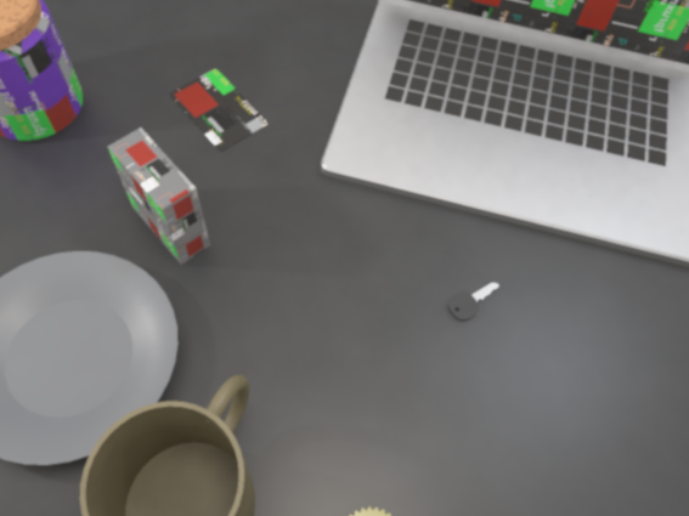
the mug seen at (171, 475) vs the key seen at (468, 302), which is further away Probably the key.
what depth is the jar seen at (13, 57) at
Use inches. Maybe 19.8 in.
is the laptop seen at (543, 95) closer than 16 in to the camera No.
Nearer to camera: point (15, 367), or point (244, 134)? Point (15, 367) is nearer the lens.
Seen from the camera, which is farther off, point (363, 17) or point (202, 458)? That would be point (363, 17).
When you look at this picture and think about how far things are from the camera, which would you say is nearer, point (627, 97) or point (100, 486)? Point (100, 486) is nearer.
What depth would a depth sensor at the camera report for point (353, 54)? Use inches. It's 25.9 in away.
